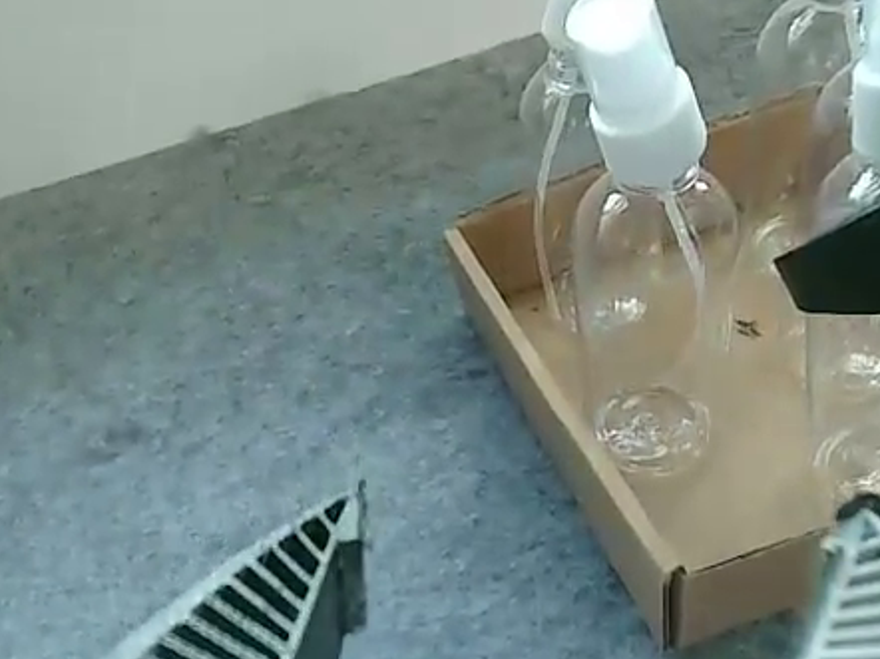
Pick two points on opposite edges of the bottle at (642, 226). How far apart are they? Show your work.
Real size: about 3.9 cm
Opposite edges: (575, 228), (738, 224)
Size in the image = sqrt((738 - 575)^2 + (228 - 224)^2) = 163 px
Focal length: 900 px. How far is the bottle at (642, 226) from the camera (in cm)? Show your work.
Distance = focal length * real size / size in the image = 900 * 3.9 / 163 = 21.5 cm
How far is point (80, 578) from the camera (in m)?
0.292
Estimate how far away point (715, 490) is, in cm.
26.2
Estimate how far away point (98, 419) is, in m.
0.340
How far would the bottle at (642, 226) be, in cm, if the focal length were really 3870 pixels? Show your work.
Distance = focal length * real size / size in the image = 3870 * 3.9 / 163 = 92.6 cm
